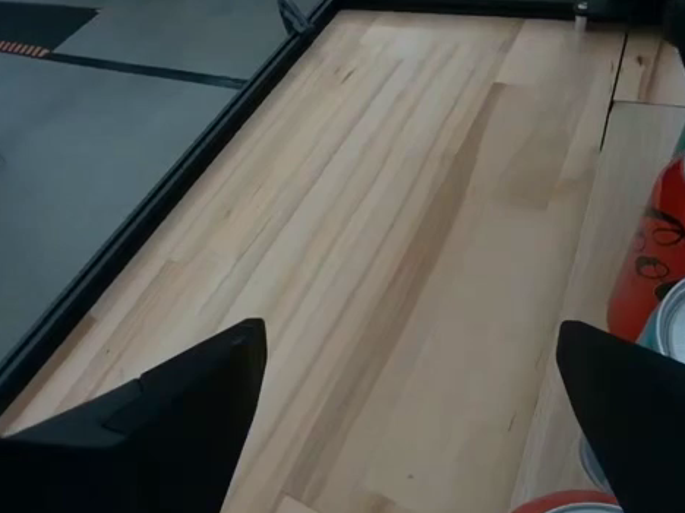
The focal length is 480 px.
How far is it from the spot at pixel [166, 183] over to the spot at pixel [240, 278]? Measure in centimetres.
15.0
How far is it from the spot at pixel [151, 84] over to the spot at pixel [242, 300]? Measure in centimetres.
228.5
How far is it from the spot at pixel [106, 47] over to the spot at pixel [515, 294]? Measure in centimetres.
300.2
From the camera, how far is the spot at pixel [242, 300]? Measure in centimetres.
40.1
